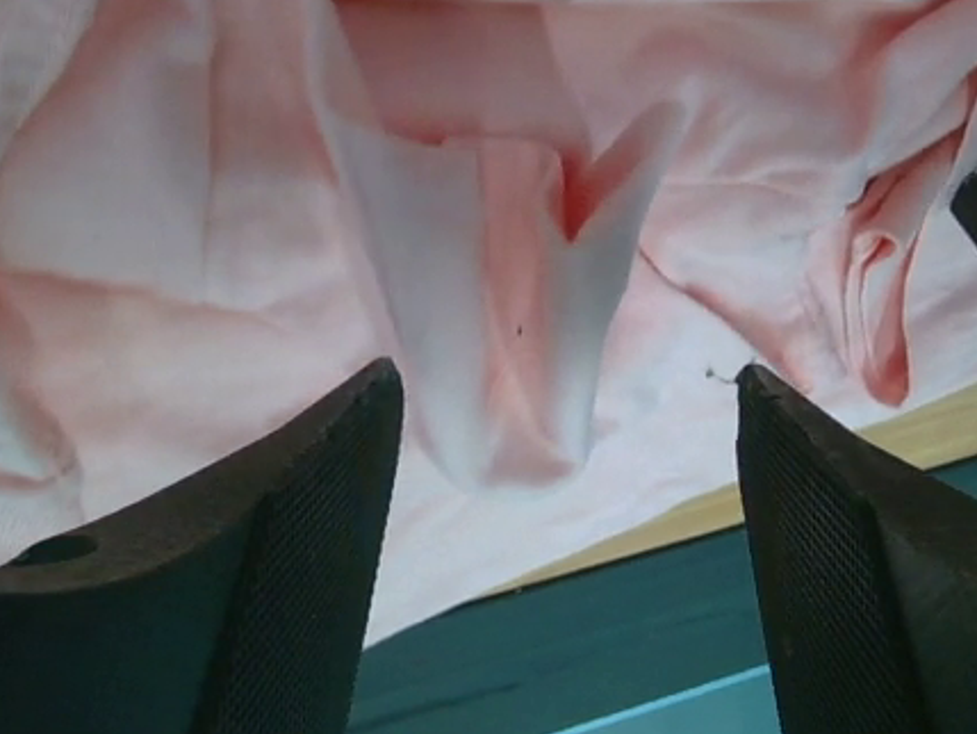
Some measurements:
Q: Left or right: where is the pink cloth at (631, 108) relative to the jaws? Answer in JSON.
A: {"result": "right"}
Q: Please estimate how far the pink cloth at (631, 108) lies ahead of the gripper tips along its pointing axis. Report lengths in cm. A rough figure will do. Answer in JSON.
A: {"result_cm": 5}
